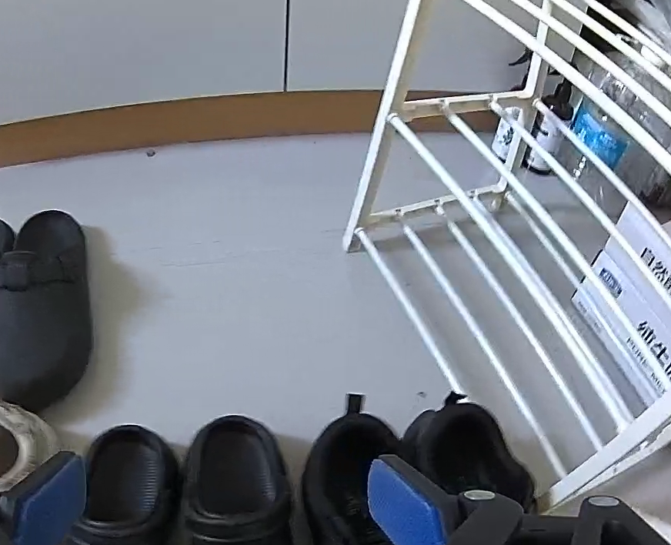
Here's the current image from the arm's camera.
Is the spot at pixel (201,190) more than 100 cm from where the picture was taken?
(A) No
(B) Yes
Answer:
A
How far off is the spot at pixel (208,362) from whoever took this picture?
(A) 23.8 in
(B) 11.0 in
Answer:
A
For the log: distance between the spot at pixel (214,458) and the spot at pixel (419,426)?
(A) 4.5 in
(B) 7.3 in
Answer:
B
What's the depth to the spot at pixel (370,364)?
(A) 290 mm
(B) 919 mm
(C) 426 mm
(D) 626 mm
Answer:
D
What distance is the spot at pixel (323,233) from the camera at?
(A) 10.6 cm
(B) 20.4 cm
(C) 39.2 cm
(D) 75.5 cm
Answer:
D
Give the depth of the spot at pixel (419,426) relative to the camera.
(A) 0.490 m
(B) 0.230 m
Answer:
A
